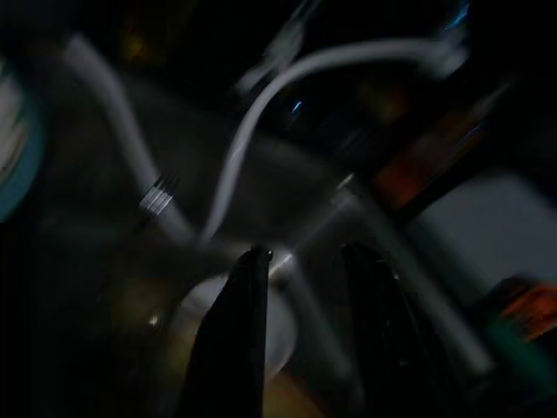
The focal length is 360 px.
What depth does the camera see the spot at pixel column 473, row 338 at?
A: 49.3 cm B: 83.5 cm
A

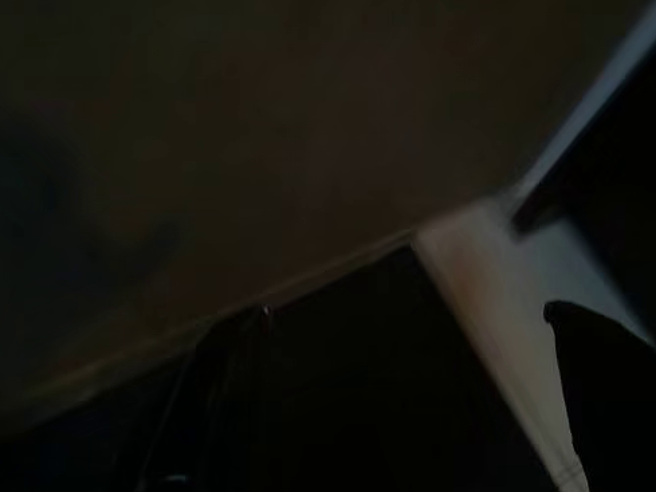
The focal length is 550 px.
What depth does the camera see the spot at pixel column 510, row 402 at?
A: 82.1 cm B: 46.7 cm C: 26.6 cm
A

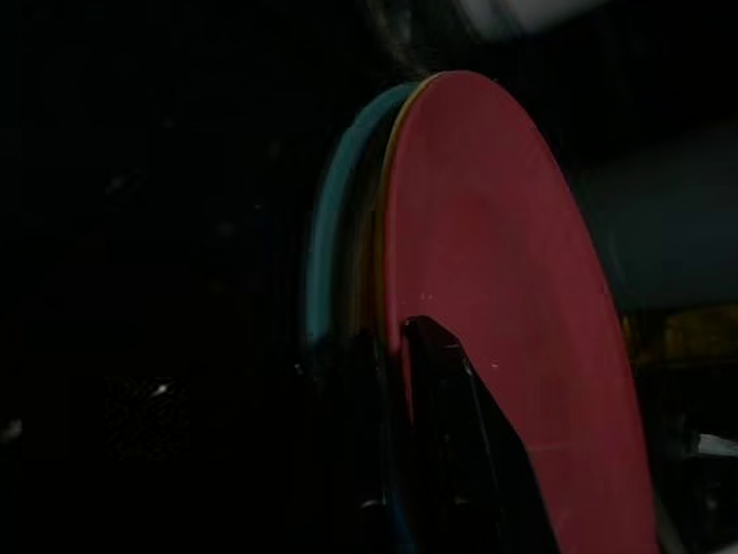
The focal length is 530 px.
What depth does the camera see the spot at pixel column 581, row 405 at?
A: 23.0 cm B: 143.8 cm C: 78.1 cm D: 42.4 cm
A

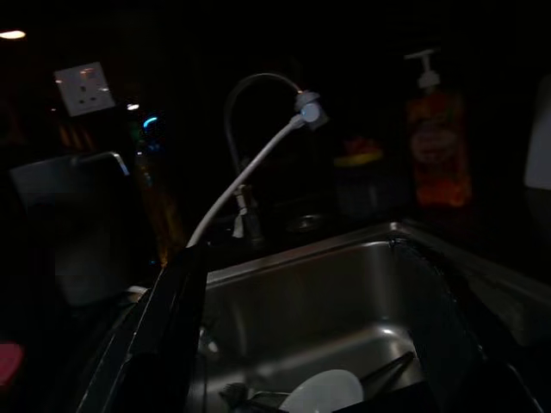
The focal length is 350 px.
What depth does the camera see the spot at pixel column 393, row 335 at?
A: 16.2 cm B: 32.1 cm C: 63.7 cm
C

